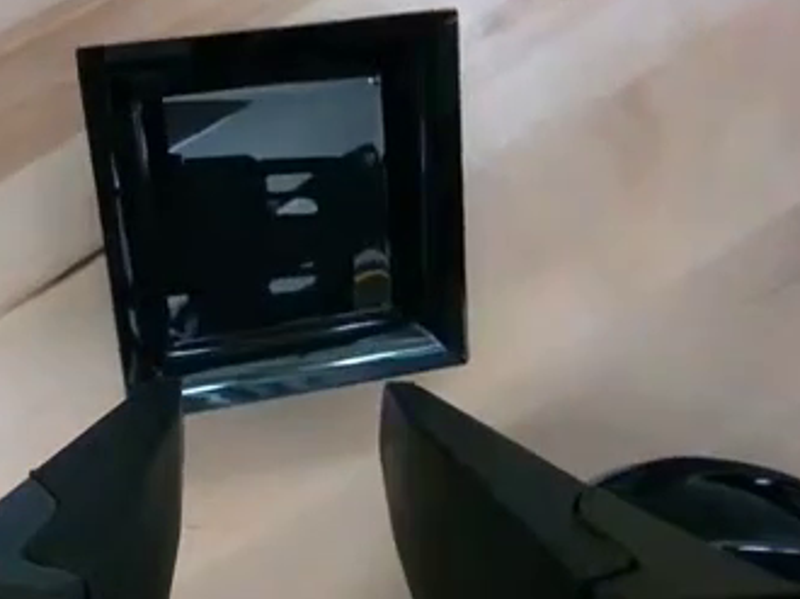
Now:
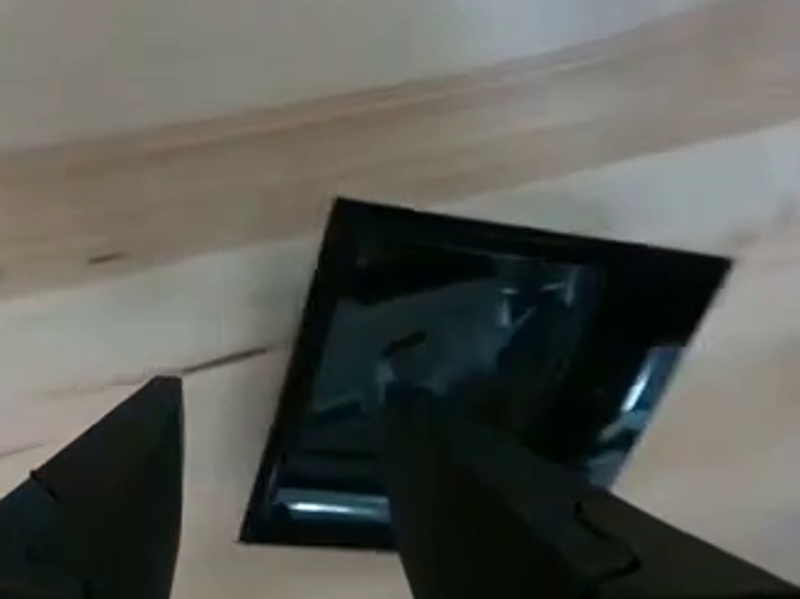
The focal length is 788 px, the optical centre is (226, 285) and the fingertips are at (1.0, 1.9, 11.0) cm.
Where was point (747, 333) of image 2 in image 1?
[550, 109]
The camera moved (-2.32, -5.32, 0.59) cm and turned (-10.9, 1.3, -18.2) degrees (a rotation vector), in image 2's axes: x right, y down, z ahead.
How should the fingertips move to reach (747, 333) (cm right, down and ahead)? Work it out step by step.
Same point in image 1: (550, 109)
Lens distortion: small
Corrected for the turn = (550, 109) rotated by (10.9, -1.3, 18.2) degrees = (609, 63)
Shift in y = 63 - 333 = -270 px
Pixels from centre = 63 - 285 = -222 px
Depth = (focal length · move down - pixels from centre · move ahead) / shift = (788 · (-5.32) - (-222) · 0.59) / (-270) = (-4192.16 - (-130.98)) / (-270) = -4061.18 / (-270) = 15.0 cm
Right of the camera ≈ 10.1 cm
Down from the camera ≈ 0.9 cm
From the fingertips = (right, down, depth) - fingertips = (10.1, 0.9, 15.0) - (1.0, 1.9, 11.0) = (9.1, -1.0, 4.0) cm
Would the fingertips close on that exact spot? no
